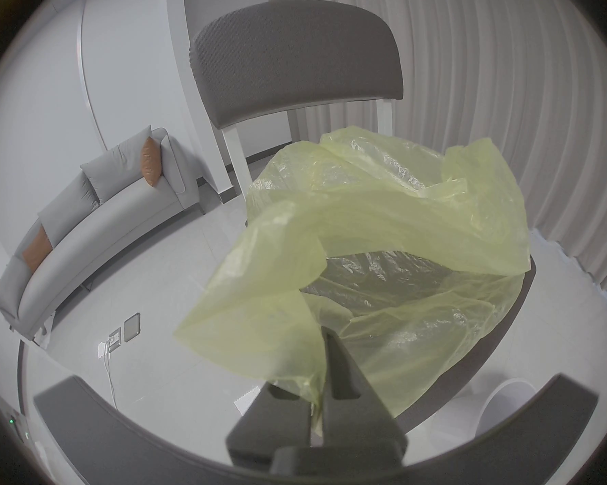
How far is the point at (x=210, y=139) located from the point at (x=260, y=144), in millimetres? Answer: 1043
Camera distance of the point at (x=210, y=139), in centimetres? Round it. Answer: 104
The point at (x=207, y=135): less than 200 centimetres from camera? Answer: yes
